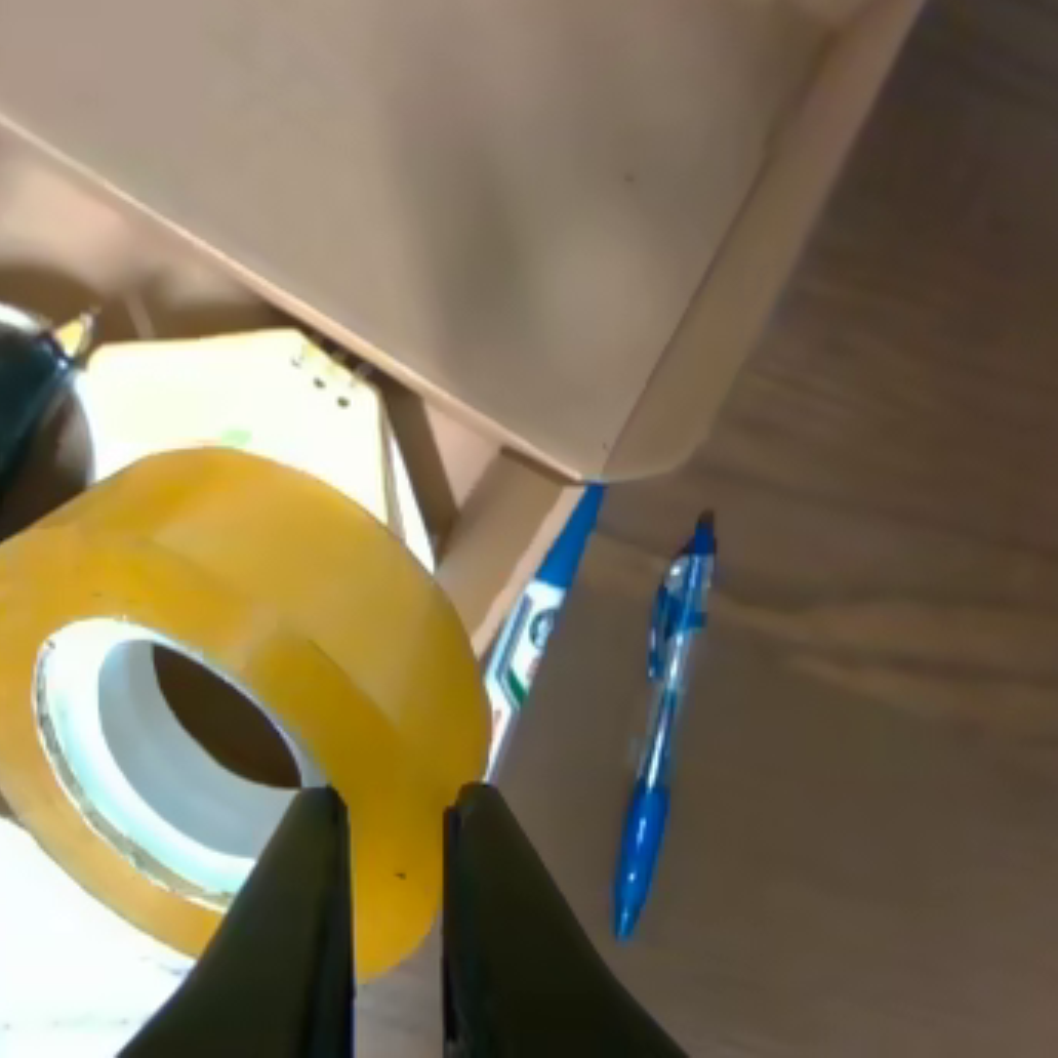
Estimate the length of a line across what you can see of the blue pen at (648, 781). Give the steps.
Actual span ~ 13.8 cm
Edge pixels: (620, 936), (693, 533)
Span in the image = sqrt((693 - 620)**2 + (936 - 533)**2) = 410 px
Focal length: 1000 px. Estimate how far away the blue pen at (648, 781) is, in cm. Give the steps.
Depth = focal length * actual span / span in the image = 1000 * 13.8 / 410 = 33.7 cm
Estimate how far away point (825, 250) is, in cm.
31.1
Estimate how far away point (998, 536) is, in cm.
32.6
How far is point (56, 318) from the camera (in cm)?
30.7
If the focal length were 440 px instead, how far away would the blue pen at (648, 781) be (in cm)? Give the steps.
Depth = focal length * actual span / span in the image = 440 * 13.8 / 410 = 14.8 cm
